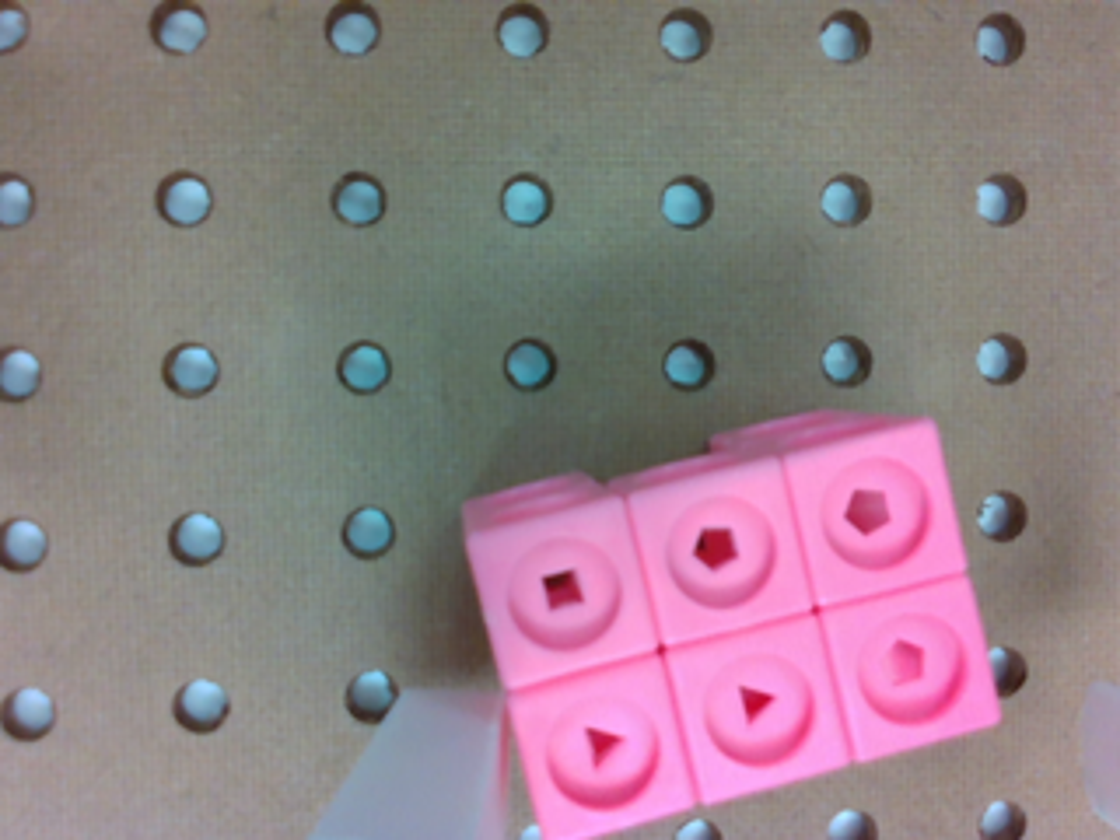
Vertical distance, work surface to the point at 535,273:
0 mm
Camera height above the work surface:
168 mm
